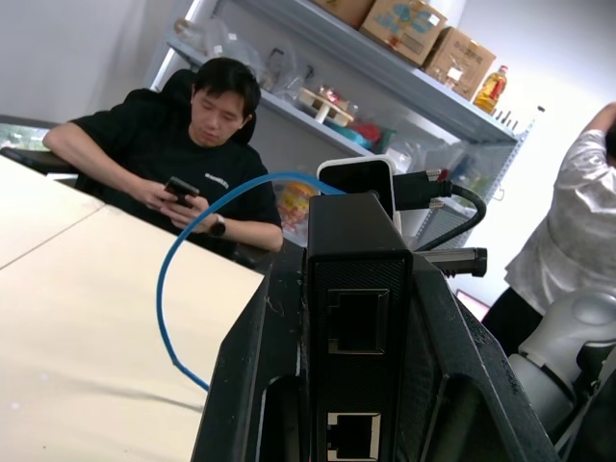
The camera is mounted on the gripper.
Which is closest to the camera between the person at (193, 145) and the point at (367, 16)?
the person at (193, 145)
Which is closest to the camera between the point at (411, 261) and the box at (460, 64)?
the point at (411, 261)
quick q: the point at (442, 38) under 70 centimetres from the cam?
nope
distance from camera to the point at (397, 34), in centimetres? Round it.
143 centimetres
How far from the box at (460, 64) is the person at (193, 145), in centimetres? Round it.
112 centimetres
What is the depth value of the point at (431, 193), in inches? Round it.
10 inches
